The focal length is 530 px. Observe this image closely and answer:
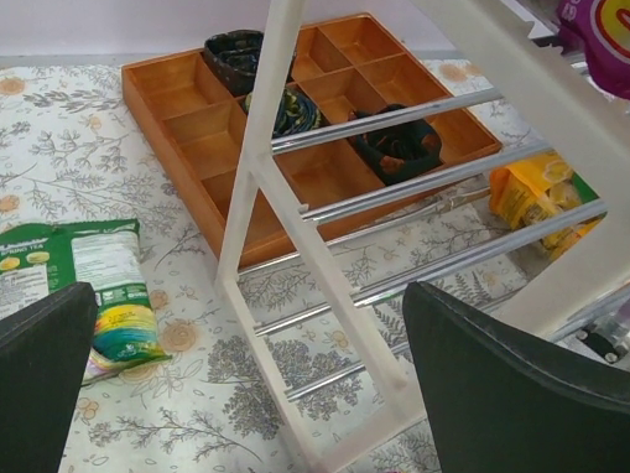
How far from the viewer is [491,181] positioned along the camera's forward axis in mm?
589

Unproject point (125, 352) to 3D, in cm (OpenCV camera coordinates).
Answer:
(-14.5, 8.8, 39.4)

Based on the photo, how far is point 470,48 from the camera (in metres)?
0.157

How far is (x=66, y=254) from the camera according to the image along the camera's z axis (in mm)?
429

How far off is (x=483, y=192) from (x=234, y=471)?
401 millimetres

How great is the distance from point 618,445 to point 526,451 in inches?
0.90

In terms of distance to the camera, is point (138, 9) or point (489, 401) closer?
point (489, 401)

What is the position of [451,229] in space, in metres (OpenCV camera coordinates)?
(0.145, -0.008, 0.591)

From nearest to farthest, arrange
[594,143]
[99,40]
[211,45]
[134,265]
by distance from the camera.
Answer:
[594,143], [134,265], [211,45], [99,40]

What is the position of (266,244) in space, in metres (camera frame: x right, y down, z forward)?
(-0.043, 0.007, 0.462)

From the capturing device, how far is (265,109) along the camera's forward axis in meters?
0.294

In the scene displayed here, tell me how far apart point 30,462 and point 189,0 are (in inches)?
24.19

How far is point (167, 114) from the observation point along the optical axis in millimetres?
572

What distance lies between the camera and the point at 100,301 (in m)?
0.413

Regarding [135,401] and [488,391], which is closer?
[488,391]

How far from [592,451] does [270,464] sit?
0.374 metres

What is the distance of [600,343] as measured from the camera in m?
0.330

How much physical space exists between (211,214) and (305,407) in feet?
0.597

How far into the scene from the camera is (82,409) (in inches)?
15.45

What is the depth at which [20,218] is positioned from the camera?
0.466 metres

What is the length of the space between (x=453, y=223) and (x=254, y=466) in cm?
33.3

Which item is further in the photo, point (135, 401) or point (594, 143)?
point (135, 401)

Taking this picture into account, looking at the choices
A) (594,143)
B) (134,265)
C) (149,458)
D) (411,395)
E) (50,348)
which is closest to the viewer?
(50,348)
